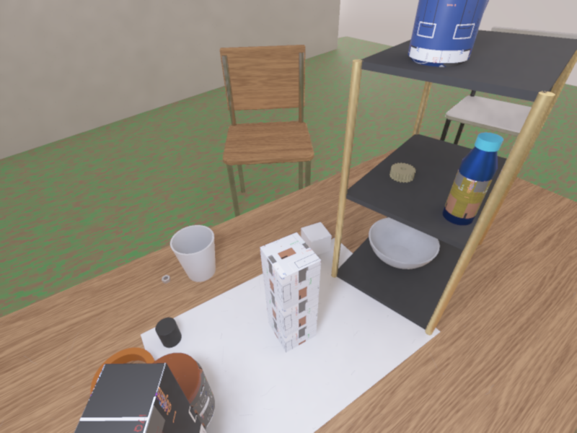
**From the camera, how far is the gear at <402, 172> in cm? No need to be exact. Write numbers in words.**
fifty-eight centimetres

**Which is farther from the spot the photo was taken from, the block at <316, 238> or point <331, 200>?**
point <331, 200>

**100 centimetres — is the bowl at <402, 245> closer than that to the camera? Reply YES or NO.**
YES

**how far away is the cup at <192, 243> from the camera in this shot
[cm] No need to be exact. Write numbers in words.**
seventy-one centimetres

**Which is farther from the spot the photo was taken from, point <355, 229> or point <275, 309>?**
point <355, 229>

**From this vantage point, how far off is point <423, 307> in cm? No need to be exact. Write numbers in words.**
sixty-three centimetres

